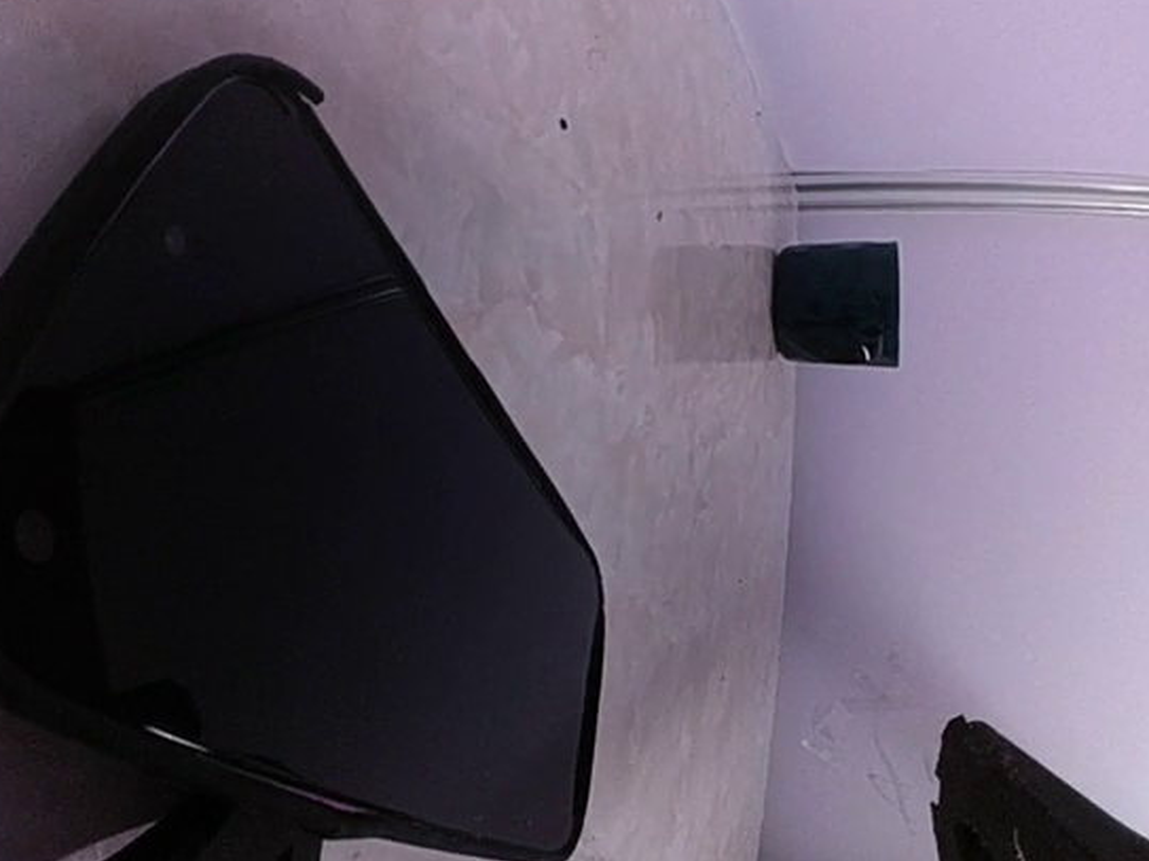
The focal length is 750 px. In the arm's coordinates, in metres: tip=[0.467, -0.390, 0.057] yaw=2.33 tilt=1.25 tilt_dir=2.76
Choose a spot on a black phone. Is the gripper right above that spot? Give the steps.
Black phone: at (257, 546)
Where the gripper would land: (402, 734)
Offset right in the image ~ -0.027 m
Offset up in the image ~ 0.037 m
Image right, in the arm's axes = (cos(yaw), sin(yaw)) = (cos(2.33), sin(2.33)) = (-0.688, 0.725)
Image up, in the arm's axes = (-sin(yaw), cos(yaw)) = (-0.725, -0.688)
Move = offset right * image right + offset up * image up = -0.027 * (-0.688, 0.725) + 0.037 * (-0.725, -0.688) = (-0.008, -0.045) m
Target = tip + move = (0.467, -0.390) + (-0.008, -0.045) = (0.459, -0.435) m
Distance to move = sqrt((-0.008)**2 + (-0.045)**2) = 0.046 m
Lined up (within 0.02 m)? 0.046 >= 0.02, so no
